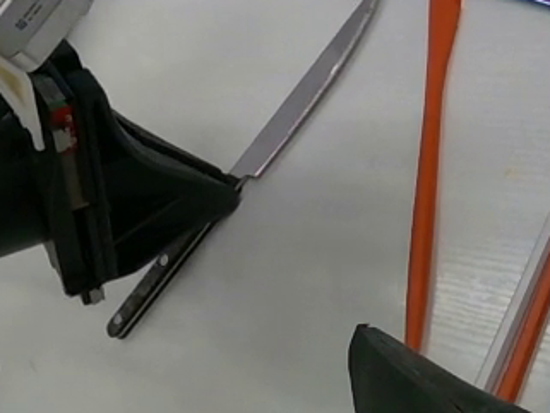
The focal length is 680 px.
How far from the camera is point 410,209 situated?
0.291 meters

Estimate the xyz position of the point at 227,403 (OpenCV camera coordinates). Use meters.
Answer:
(-0.023, 0.094, 0.319)

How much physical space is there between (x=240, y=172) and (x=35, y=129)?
0.448 ft

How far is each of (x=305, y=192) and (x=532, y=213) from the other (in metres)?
0.105

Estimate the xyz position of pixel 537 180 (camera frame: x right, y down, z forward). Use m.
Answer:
(0.096, -0.009, 0.263)

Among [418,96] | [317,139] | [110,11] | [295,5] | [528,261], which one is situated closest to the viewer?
[528,261]

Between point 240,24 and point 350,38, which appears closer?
point 350,38

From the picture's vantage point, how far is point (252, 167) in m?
0.353

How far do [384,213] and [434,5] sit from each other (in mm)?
95

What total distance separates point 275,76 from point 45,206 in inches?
6.01

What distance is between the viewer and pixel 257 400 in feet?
1.012

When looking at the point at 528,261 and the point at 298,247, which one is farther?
the point at 298,247

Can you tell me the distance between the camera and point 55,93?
0.786 ft

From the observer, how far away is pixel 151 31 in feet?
1.463

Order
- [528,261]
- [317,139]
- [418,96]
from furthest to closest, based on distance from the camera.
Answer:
1. [317,139]
2. [418,96]
3. [528,261]

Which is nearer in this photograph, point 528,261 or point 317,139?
point 528,261

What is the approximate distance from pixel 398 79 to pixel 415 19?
1.13 inches

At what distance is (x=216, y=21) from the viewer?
40.8 cm

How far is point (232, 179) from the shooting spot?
0.352 m

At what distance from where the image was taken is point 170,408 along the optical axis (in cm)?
34.0

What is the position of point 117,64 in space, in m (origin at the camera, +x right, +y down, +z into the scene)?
(-0.108, -0.097, 0.461)

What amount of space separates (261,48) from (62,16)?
0.171 m

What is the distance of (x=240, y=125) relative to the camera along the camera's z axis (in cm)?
36.9
